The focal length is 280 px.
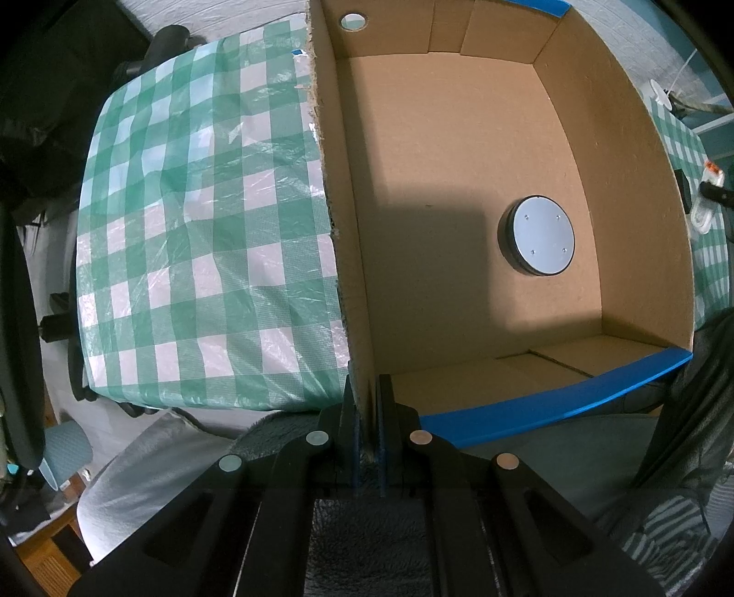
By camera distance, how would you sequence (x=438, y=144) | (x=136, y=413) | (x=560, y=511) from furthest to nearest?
(x=136, y=413) → (x=438, y=144) → (x=560, y=511)

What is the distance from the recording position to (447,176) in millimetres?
190

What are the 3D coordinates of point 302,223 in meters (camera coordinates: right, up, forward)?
(-0.049, 0.066, 0.209)

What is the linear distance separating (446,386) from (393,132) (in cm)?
18.7

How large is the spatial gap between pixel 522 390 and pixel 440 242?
0.380 ft

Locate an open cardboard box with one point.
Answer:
(342,230)

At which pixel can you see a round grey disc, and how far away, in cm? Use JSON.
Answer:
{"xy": [542, 235], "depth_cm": 16.4}

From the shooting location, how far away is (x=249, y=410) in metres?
0.208

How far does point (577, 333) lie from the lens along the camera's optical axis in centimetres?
19.2

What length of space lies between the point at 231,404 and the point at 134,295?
0.149m

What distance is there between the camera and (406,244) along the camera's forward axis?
195 mm

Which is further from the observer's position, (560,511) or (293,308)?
(293,308)

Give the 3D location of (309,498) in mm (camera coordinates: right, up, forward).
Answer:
(-14, -49, 60)

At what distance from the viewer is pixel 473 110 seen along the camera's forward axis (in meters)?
0.184

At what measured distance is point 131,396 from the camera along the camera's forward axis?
0.206 m

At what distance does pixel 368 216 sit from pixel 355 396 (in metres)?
0.135

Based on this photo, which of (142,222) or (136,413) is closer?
(142,222)

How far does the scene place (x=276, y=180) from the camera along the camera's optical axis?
0.206m

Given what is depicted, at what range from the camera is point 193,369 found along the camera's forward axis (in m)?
0.208
